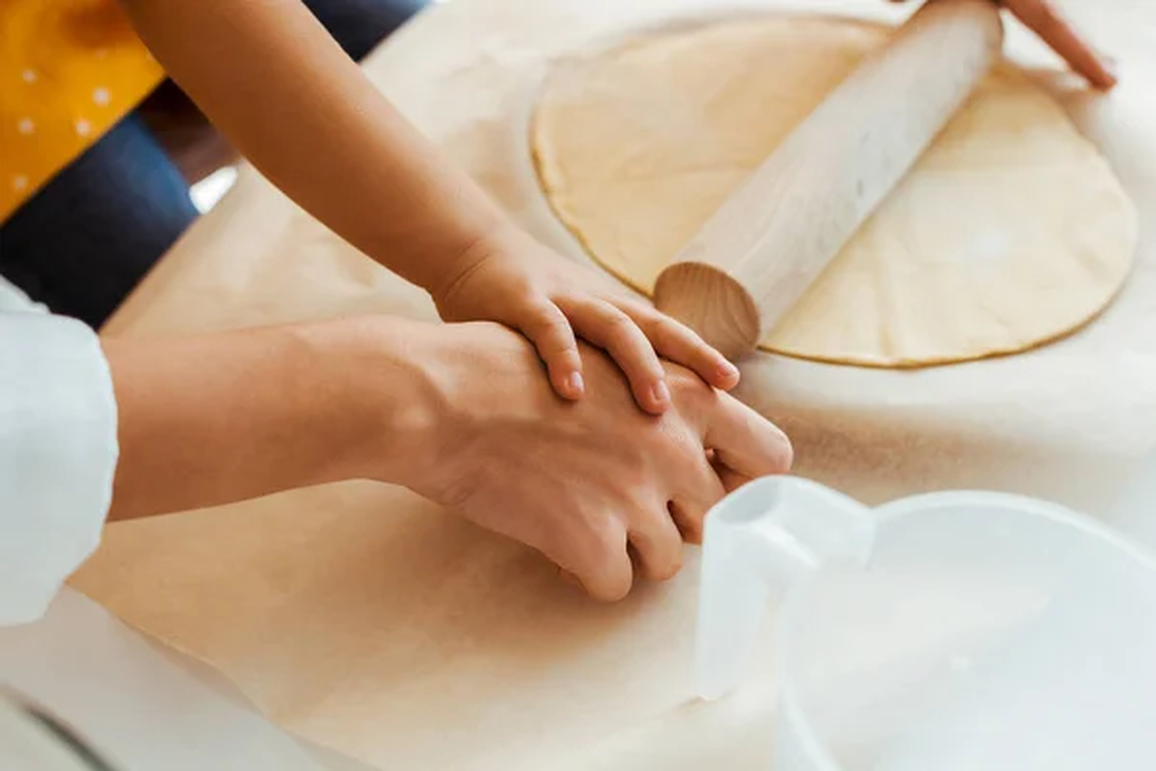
At full length, the flour dusted dough at (919, 249) measures close to 10.2 in.
From where the picture was taken, the flour dusted dough at (919, 249) is about 26.0 in away.
